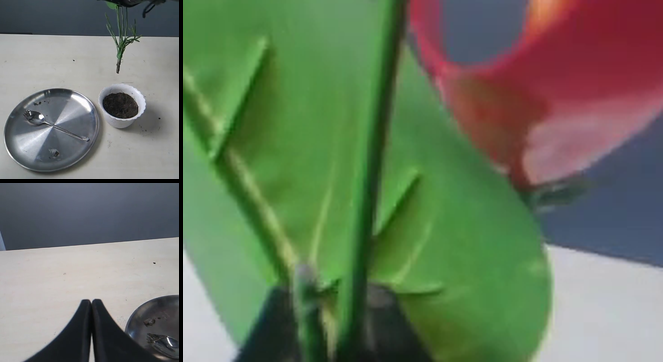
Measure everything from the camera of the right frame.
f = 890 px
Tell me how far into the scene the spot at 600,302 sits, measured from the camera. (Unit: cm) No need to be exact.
That's 42 cm.

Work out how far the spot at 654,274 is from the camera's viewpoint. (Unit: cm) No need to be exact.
I'd estimate 43 cm.

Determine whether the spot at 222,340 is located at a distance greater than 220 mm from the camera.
Yes.

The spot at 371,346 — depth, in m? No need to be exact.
It's about 0.10 m away.

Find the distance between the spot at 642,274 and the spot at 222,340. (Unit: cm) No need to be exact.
I get 20 cm.

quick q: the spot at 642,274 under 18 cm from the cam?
No.

